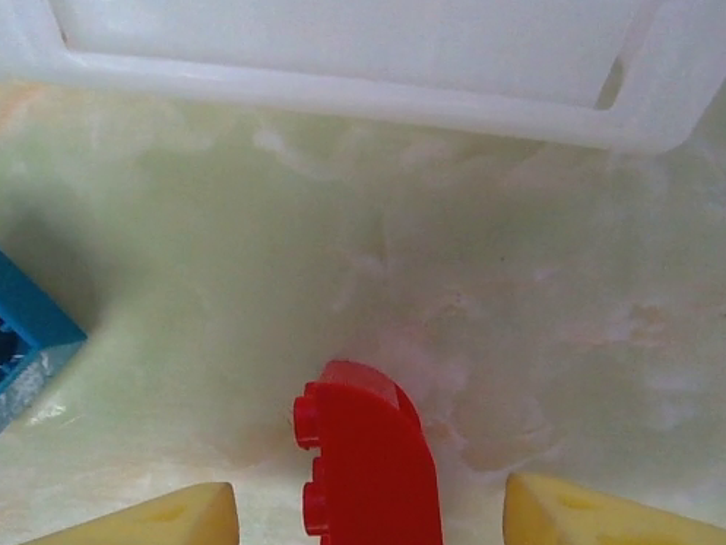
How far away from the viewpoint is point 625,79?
0.089 metres

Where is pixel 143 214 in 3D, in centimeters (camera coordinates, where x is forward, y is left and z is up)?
(12.9, 5.0, 1.3)

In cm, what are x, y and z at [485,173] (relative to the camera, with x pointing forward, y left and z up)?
(12.7, -2.7, 2.2)

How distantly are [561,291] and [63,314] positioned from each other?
0.110m

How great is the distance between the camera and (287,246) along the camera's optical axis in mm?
128

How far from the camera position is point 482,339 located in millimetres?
127

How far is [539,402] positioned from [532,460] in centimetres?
1.3

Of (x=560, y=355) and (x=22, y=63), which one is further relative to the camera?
(x=560, y=355)

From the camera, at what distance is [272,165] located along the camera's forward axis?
128mm

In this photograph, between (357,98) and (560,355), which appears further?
(560,355)

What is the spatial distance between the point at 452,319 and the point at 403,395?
0.065 ft

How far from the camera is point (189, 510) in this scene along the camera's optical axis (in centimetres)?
7.8

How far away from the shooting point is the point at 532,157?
0.417 ft

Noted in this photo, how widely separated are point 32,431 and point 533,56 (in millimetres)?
130

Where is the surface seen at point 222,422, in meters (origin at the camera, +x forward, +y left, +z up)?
(0.127, 0.032, -0.034)

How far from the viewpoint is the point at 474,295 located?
127 mm

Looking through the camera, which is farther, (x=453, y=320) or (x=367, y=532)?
(x=453, y=320)

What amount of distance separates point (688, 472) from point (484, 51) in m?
0.102

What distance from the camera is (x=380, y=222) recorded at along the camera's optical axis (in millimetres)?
127

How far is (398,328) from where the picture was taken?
0.127m

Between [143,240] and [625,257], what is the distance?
0.355ft
